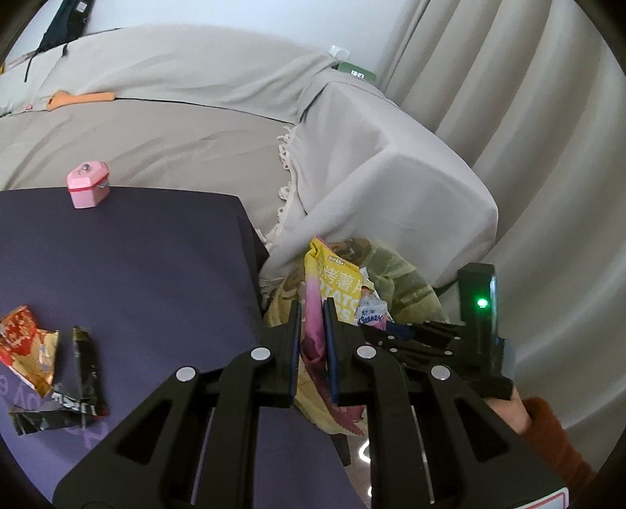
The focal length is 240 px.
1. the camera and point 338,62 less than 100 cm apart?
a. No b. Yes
b.
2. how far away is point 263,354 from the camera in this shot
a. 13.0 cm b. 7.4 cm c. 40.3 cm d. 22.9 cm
b.
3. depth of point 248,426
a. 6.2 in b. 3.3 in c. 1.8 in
c.
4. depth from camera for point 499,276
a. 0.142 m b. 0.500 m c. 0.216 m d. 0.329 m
d.
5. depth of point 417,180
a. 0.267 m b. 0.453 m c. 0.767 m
a.
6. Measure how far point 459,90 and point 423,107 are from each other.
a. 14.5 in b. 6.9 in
b.
